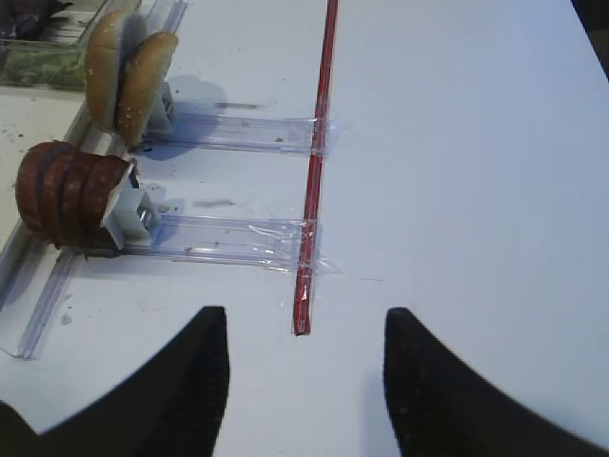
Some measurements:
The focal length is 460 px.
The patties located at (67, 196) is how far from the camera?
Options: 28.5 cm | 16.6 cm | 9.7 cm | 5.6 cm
28.5 cm

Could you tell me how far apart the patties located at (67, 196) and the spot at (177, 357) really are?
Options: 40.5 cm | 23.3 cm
23.3 cm

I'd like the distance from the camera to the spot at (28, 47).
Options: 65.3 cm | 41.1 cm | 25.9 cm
41.1 cm

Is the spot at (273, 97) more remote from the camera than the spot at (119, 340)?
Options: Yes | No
Yes

